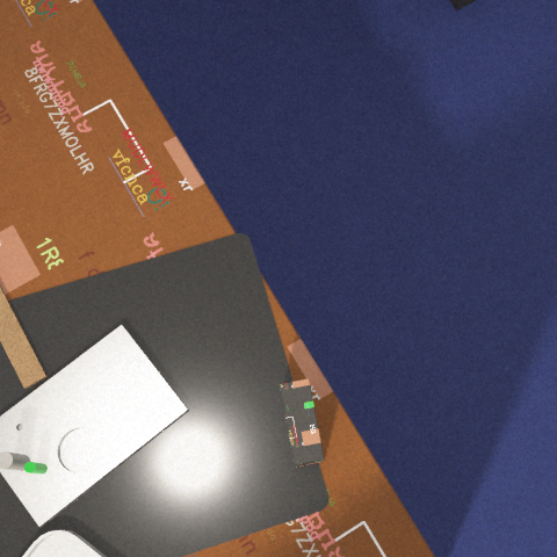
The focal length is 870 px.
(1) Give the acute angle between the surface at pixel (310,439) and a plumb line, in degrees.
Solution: 90
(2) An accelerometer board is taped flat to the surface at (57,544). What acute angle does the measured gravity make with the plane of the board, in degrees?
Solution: 90
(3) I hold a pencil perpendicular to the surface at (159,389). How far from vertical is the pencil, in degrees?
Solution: 0
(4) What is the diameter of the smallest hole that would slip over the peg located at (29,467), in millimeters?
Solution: 12
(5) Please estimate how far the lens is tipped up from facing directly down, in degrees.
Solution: 15
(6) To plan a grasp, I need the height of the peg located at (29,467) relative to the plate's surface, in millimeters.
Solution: 44
